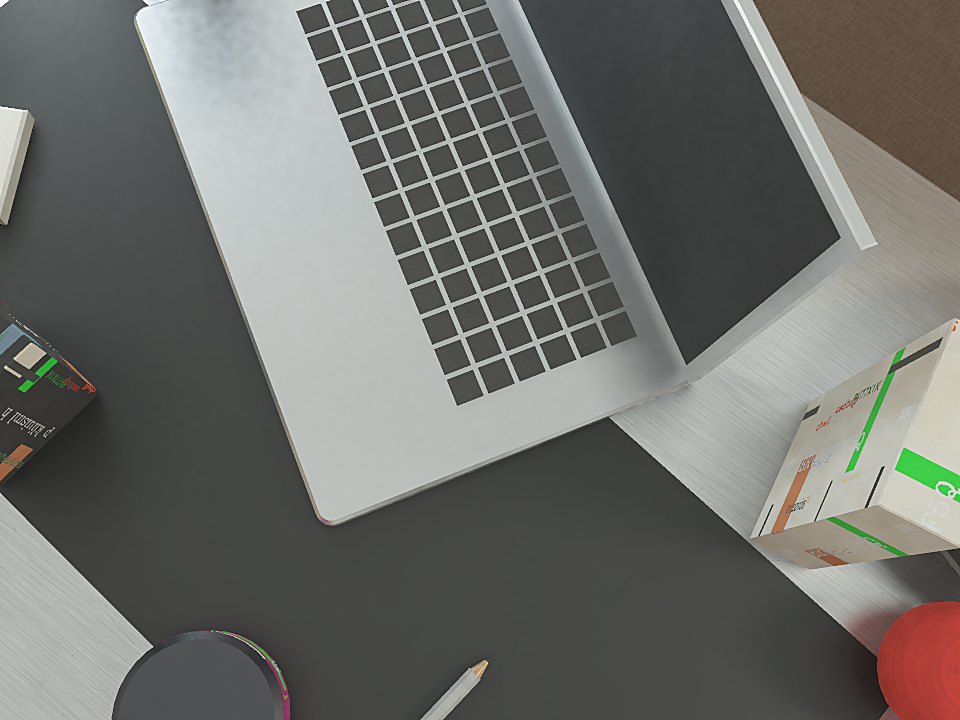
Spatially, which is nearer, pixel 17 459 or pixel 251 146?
pixel 17 459

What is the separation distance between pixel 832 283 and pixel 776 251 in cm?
18.7

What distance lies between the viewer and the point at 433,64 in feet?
2.12

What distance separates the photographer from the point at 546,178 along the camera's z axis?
2.075 ft

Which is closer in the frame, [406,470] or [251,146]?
[406,470]

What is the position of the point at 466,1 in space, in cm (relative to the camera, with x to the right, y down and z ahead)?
(-0.8, -22.1, 65.8)

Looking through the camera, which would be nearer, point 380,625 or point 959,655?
point 959,655

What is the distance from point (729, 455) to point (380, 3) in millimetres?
343

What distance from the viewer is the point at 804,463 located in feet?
1.86

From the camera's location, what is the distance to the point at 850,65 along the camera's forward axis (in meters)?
0.83

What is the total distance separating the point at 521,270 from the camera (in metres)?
0.62

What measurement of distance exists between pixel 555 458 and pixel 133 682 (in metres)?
0.25

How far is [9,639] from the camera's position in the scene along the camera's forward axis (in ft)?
1.86

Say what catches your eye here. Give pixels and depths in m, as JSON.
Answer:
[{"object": "box", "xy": [874, 463], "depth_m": 0.460}]

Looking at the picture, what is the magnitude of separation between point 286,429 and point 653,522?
0.21 meters

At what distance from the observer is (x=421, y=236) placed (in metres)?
0.62

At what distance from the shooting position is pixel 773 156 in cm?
44.8

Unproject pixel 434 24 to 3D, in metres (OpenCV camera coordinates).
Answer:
(-0.028, -0.205, 0.654)
